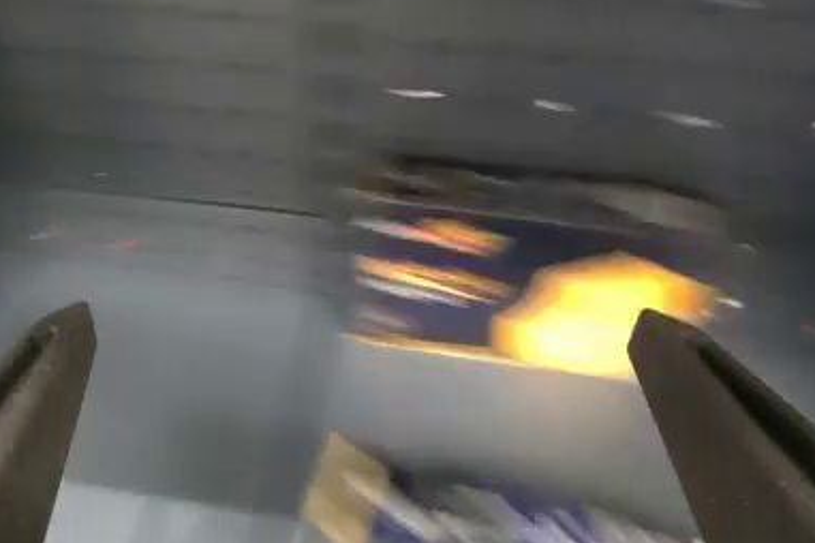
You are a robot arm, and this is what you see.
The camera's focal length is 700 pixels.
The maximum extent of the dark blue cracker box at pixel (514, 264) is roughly 22 cm.
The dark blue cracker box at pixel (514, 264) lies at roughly 38 cm from the camera.
